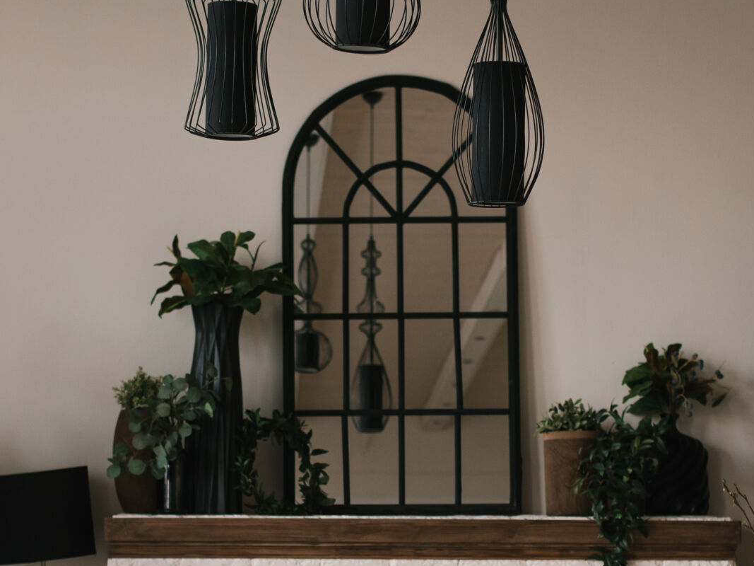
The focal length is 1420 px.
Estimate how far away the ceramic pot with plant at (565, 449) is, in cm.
441.8
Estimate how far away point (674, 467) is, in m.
4.488
